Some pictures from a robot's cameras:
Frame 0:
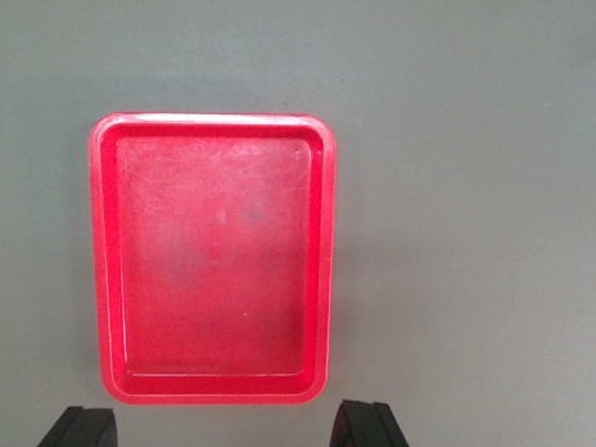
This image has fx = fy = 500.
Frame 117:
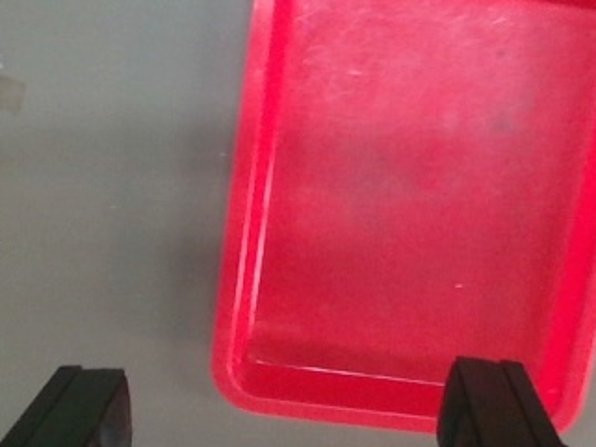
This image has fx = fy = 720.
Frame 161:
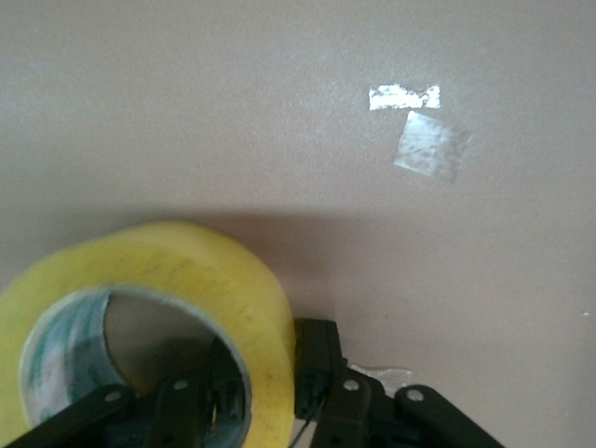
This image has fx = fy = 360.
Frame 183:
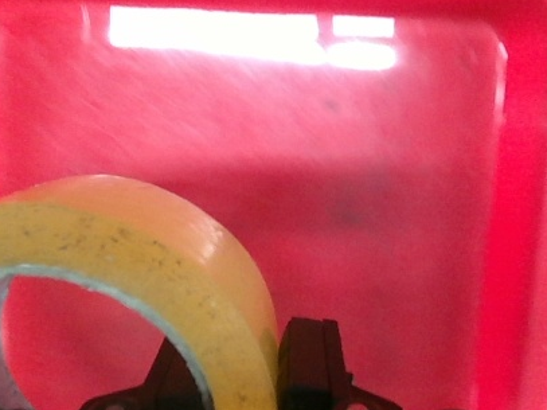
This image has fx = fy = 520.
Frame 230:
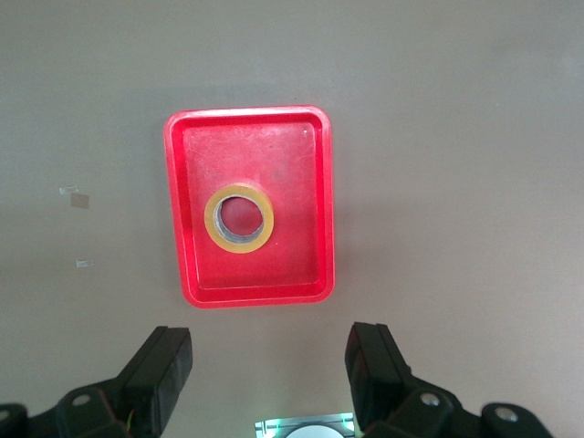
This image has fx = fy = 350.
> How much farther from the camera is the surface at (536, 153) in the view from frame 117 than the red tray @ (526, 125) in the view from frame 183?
280 mm.
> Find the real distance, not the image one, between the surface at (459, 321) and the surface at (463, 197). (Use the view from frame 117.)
About 93 mm.
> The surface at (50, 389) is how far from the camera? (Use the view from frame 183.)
About 240 mm.
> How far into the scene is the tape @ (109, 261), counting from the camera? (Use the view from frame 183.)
About 114 mm.
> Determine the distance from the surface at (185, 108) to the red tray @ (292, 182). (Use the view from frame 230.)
About 213 mm.
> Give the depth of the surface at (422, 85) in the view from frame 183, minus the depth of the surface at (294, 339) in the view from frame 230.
-448 mm.
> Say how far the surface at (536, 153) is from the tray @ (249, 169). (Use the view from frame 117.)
About 198 mm.
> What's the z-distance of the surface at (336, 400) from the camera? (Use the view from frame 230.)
About 695 mm.
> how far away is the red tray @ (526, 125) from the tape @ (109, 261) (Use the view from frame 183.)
About 174 mm.
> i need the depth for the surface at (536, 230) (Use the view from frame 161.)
About 162 mm.
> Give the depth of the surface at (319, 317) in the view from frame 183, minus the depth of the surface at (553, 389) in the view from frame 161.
64 mm.
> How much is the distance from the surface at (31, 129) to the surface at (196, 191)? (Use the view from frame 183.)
About 74 mm.
